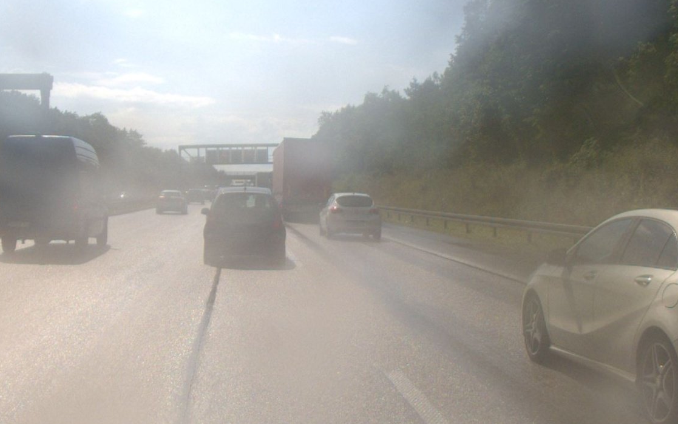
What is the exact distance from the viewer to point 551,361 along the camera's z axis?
9.02 meters

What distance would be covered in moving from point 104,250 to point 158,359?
16.0 m

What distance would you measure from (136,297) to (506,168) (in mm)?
39929

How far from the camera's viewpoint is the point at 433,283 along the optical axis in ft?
55.7

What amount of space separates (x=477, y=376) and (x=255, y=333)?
2891mm

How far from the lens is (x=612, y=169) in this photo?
36.7 meters

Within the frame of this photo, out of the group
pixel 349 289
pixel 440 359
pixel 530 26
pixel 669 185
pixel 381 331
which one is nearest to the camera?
pixel 440 359

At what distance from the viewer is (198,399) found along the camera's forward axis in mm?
7170

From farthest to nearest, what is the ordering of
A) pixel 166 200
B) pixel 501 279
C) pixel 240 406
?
pixel 166 200 → pixel 501 279 → pixel 240 406

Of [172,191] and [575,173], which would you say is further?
[172,191]

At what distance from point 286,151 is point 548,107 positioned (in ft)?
42.8

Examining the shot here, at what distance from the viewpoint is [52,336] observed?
990cm

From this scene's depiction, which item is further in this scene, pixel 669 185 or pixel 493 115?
pixel 493 115

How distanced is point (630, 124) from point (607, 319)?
33.8 metres

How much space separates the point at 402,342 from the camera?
404 inches

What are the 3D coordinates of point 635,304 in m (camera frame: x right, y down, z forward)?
(2.06, 0.61, 7.05)

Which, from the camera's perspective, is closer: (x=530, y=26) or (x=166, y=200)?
(x=530, y=26)

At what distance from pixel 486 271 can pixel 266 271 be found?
4379mm

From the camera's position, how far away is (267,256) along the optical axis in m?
20.0

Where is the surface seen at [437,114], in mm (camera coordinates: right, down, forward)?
(7424, -7004, 74515)

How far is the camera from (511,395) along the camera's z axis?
7727 mm

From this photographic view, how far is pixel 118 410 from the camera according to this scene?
6.68m

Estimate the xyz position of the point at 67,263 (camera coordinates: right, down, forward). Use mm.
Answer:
(-5617, 1017, 19923)
